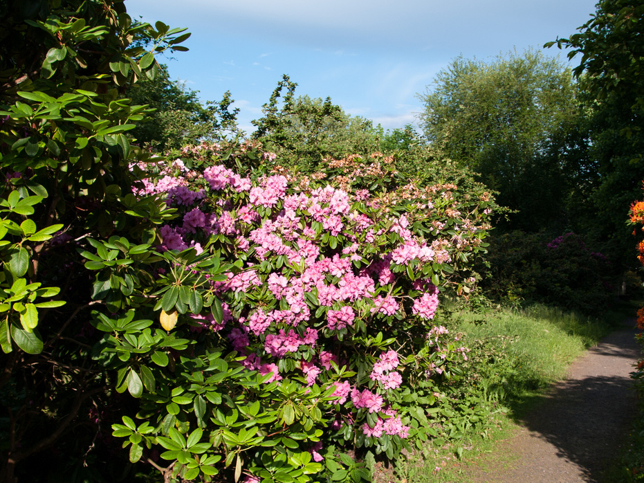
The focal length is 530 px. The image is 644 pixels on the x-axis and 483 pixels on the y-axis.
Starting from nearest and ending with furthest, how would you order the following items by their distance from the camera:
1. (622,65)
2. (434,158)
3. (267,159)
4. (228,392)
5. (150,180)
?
(228,392)
(150,180)
(267,159)
(622,65)
(434,158)

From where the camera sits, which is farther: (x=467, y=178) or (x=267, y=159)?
(x=467, y=178)

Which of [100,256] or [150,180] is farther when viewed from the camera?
[150,180]

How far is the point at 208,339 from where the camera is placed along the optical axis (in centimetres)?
346

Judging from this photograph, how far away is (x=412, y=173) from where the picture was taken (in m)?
8.17

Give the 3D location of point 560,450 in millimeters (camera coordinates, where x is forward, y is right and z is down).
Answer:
(5359, 2588, 2263)

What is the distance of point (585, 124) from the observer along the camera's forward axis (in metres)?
21.8

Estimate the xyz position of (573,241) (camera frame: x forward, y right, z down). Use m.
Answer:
(17.08, 8.44, 0.00)

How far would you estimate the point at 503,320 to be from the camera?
34.6ft

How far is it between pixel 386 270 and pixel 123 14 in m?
2.52

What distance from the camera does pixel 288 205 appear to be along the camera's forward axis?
4.17m

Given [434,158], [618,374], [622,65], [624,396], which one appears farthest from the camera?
[434,158]

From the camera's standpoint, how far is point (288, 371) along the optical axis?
12.8 feet

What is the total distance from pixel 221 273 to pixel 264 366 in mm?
1363

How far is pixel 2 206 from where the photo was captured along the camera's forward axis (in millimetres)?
2210

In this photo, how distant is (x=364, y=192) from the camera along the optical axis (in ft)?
15.5

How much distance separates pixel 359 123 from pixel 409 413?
922 inches

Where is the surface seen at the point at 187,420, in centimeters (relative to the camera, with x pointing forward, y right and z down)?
(309, -78, 105)

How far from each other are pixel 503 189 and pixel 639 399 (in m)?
19.3

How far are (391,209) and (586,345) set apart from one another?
9.11 m

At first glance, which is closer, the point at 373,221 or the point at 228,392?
the point at 228,392

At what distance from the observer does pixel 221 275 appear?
2.62 m

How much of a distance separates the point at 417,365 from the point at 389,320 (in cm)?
75
